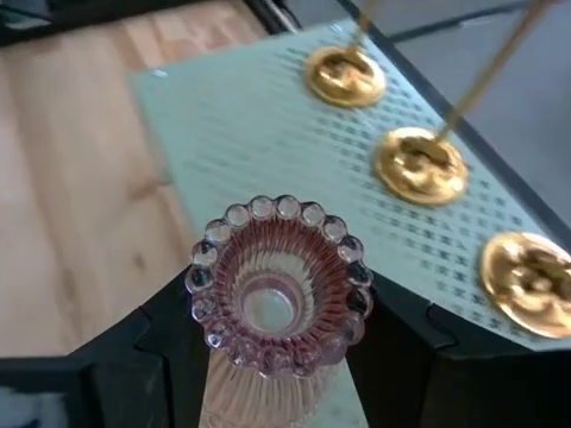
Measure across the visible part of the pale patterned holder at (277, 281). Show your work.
Actual size ~ 3.7 cm
Edge pixels: (192, 312), (370, 309)
Size in pixels = sqrt((370 - 192)**2 + (312 - 309)**2) = 178 px
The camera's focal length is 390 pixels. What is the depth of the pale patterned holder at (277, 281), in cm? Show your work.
Distance = focal length * actual size / size in pixels = 390 * 3.7 / 178 = 8.1 cm
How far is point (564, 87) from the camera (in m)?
1.786
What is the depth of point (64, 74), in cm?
48.9
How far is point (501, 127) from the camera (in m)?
1.633
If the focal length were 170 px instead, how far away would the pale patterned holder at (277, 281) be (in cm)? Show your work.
Distance = focal length * actual size / size in pixels = 170 * 3.7 / 178 = 3.5 cm
